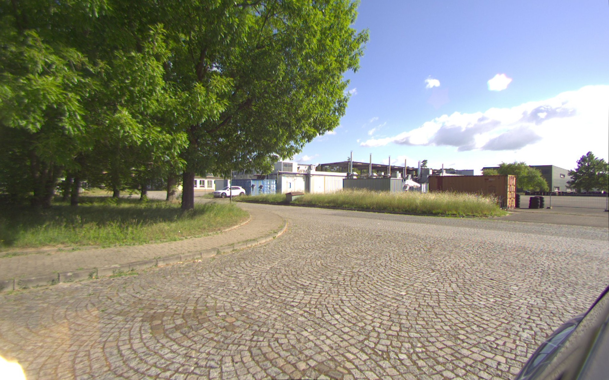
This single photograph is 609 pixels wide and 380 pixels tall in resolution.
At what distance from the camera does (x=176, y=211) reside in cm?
1280

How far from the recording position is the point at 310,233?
10.6m

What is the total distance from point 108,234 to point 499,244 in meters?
10.0

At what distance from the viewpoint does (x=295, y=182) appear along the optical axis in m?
53.0

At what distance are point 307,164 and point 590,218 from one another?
49.0 m

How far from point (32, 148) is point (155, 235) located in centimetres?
314

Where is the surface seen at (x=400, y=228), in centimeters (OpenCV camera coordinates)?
(372, 152, 1171)

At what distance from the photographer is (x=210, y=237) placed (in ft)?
28.8

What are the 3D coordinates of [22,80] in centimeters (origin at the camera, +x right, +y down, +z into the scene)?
(-456, -168, 518)

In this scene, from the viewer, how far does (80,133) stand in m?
5.45

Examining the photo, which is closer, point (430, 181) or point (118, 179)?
point (118, 179)

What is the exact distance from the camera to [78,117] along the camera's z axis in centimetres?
537

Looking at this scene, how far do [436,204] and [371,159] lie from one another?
5324 cm

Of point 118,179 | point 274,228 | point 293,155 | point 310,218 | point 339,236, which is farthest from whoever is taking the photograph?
point 118,179

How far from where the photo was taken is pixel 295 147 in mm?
14446

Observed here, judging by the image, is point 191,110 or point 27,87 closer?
point 27,87

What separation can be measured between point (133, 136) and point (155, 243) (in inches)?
113

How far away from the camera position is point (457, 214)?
18991 millimetres

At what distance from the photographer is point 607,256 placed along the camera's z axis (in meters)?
7.16

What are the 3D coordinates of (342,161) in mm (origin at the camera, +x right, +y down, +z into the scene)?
(9314, -5267, 70062)

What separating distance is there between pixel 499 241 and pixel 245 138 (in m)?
8.61

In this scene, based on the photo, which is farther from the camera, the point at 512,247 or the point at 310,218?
the point at 310,218

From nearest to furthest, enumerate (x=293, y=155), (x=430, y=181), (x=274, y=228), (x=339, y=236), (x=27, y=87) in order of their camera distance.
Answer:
(x=27, y=87)
(x=339, y=236)
(x=274, y=228)
(x=293, y=155)
(x=430, y=181)
